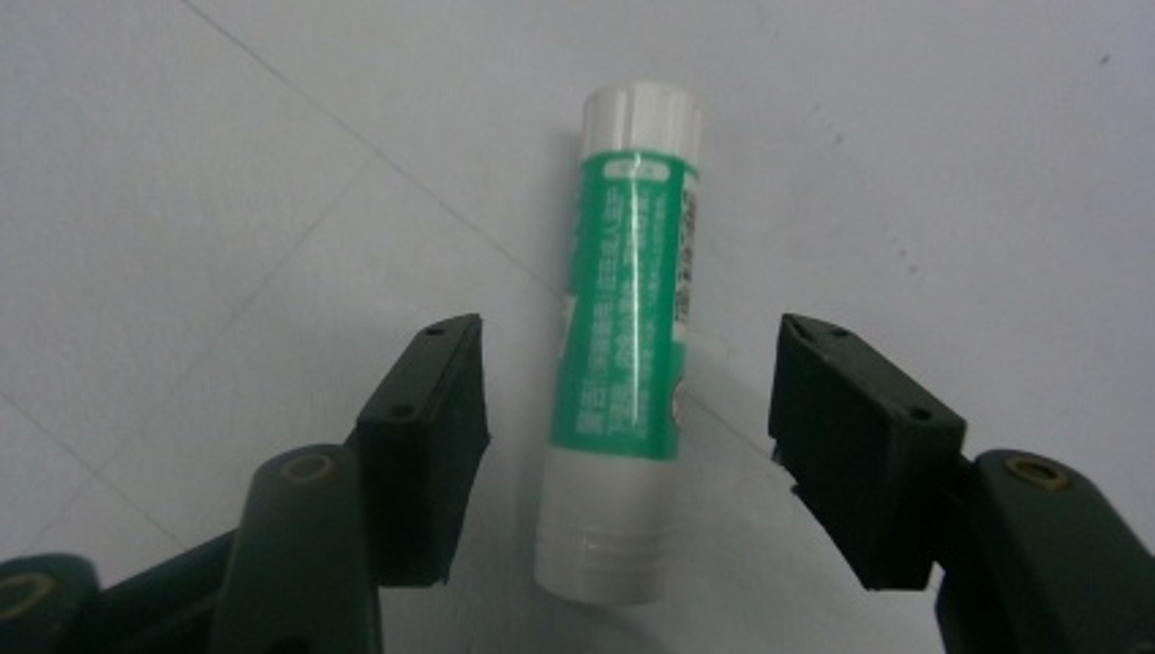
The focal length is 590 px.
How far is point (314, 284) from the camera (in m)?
0.131
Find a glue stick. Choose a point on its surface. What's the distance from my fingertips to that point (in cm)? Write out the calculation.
Where the fingertips would meet: at (622, 372), depth ≈ 11.2 cm
Glue stick: at (608, 486), depth ≈ 10.4 cm
Ahead = object depth - fingertip depth = 10.4 - 11.2 = -0.8 cm
Right of the fingertips ≈ -0.3 cm
Down from the fingertips ≈ 2.0 cm
Distance = √(ahead² + right² + down²) = √((-0.8)² + (-0.3)² + 2.0²) = 2.2 cm
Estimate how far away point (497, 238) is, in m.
0.133
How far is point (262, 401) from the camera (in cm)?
12.8
